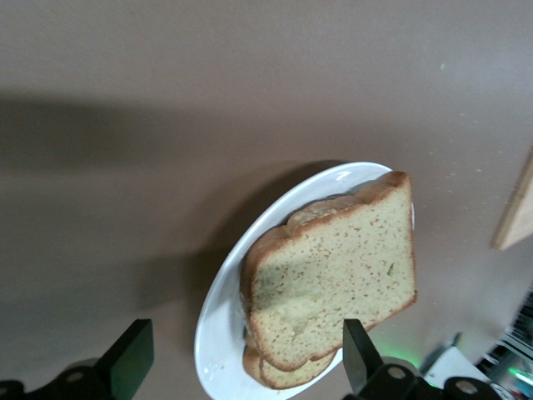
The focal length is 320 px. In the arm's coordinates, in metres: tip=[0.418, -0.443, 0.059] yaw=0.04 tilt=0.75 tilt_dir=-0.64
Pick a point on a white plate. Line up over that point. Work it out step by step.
White plate: pixel (219, 341)
Where the gripper would land: (217, 287)
Error right in the image ≈ 0.000 m
Error up in the image ≈ -0.060 m
Image right, in the arm's axes = (cos(yaw), sin(yaw)) = (cos(0.04), sin(0.04)) = (0.999, 0.040)
Image up, in the arm's axes = (-sin(yaw), cos(yaw)) = (-0.040, 0.999)
Move = error right × image right + error up × image up = 0.000 × (0.999, 0.040) + (-0.060) × (-0.040, 0.999) = (0.002, -0.060) m
New position = tip + move = (0.418, -0.443) + (0.002, -0.060) = (0.420, -0.503) m
Distance to move = √(0.002² + (-0.060)²) = 0.060 m
Already lined up (within 0.02 m)? 0.060 ≥ 0.02, so no
